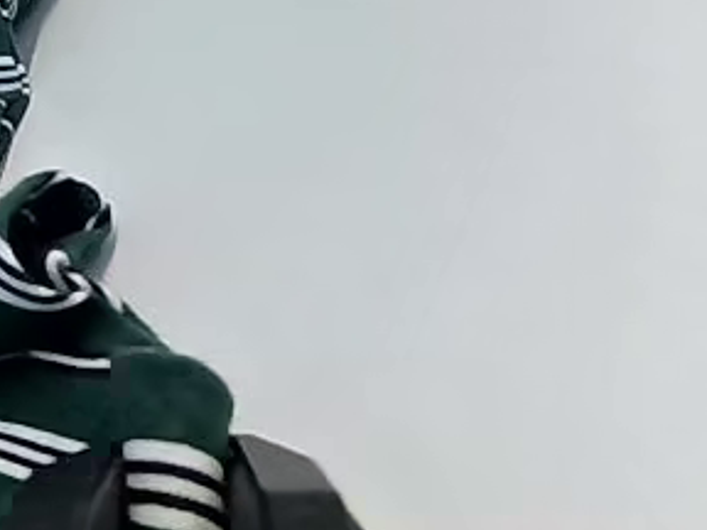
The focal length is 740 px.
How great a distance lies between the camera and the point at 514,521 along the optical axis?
105 millimetres

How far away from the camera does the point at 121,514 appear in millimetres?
80

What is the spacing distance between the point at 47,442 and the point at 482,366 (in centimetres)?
6.9

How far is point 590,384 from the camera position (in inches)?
4.48

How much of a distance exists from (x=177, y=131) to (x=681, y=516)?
0.144m

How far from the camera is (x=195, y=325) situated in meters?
0.147

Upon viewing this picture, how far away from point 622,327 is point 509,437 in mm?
23

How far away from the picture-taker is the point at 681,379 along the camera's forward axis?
0.364 ft

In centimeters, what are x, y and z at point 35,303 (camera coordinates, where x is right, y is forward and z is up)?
(-5.2, 11.6, -0.6)

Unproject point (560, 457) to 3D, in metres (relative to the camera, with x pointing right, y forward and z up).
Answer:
(0.028, 0.108, -0.027)

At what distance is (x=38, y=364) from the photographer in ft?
0.375

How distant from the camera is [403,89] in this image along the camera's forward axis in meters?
0.171

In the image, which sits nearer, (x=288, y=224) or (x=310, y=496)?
(x=310, y=496)

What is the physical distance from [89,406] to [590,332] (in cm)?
7.6

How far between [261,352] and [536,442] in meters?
0.050

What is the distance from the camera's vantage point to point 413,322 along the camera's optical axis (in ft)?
0.426

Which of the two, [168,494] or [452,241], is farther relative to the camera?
[452,241]

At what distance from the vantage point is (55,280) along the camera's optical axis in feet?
0.402

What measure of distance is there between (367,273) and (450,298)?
1.7 centimetres

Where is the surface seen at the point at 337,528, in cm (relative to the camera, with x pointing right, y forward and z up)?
(-0.1, 7.2, -2.6)
